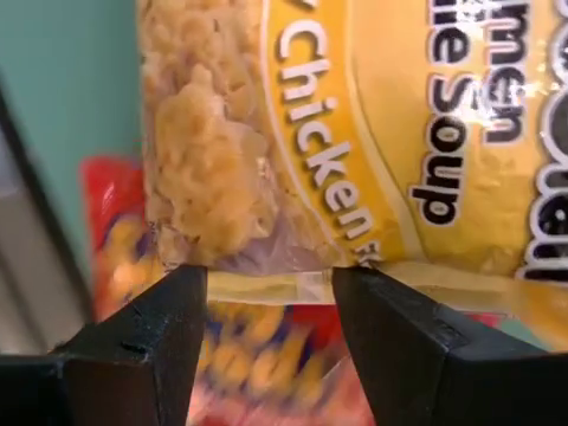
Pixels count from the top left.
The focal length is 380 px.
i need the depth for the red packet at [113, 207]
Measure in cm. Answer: Roughly 13.6 centimetres.
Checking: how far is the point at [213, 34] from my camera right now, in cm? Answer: Roughly 8.6 centimetres.
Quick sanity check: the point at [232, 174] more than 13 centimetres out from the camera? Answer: No.
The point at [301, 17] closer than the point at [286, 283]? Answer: Yes.
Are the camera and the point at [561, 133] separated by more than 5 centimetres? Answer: Yes.
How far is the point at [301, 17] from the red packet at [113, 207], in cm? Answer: Roughly 9.4 centimetres.
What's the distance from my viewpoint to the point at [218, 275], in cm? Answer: Roughly 10.4 centimetres.
